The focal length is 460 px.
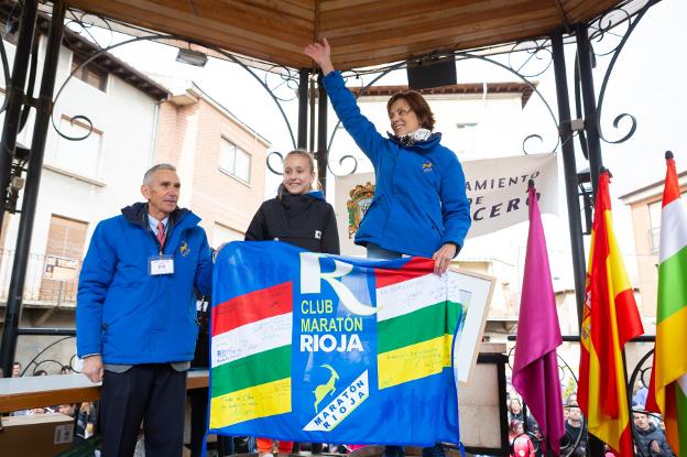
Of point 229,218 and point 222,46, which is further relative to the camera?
point 229,218

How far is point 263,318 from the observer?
186cm

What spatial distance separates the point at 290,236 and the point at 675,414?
198 centimetres

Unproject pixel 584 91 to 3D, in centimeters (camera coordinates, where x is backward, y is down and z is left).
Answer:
(-295, -87, -154)

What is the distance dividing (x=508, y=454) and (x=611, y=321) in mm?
868

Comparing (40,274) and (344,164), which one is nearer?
(344,164)

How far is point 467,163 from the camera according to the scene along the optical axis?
3.86 meters

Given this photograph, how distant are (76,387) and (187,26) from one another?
2411 mm

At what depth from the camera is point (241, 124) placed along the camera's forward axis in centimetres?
1688

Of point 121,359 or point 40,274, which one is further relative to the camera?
point 40,274

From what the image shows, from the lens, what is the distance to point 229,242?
1979 mm

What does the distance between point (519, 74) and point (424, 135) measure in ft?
5.13

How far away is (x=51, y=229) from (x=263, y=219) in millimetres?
12514

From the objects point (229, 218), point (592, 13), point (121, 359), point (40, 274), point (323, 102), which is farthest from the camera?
point (229, 218)

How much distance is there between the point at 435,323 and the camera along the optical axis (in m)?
1.76

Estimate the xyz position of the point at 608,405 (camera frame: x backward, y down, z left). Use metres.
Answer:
(-2.24, 0.86, -1.29)

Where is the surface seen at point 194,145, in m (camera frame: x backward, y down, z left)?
(-14.91, -2.68, 4.84)

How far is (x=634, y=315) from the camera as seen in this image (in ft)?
7.43

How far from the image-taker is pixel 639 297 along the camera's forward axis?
21203mm

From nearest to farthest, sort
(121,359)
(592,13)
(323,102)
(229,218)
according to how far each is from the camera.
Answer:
(121,359)
(592,13)
(323,102)
(229,218)

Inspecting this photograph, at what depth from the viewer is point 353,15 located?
2.96 meters

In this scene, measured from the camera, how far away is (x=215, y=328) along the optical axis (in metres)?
1.85

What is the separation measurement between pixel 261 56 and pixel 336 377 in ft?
8.42
